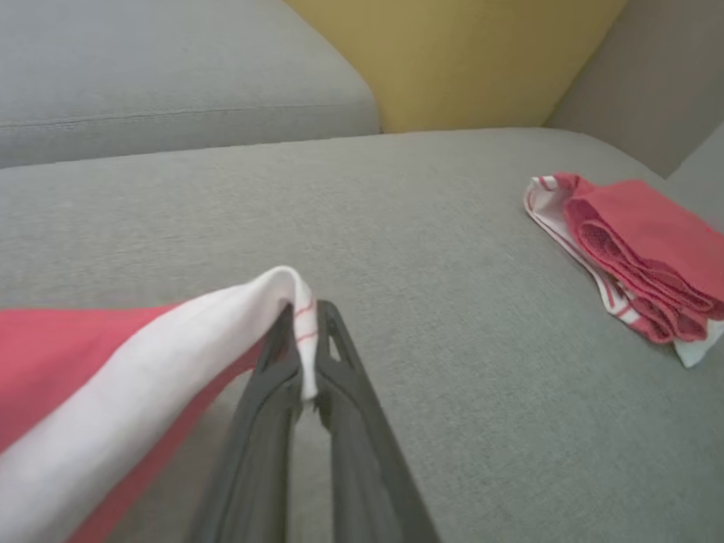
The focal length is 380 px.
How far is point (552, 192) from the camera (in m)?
0.313
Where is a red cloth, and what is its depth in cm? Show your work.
Location: (679, 264)
Edge pixels: (563, 173), (723, 319)
Apparent size = sqrt((723 - 563)^2 + (319 - 173)^2) = 217 px
Actual size: about 14.6 cm
Depth = focal length * actual size / apparent size = 380 * 14.6 / 217 = 25.6 cm
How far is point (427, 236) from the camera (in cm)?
28.8
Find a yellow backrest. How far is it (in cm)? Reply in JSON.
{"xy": [467, 51], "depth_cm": 49.9}
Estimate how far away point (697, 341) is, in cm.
26.6
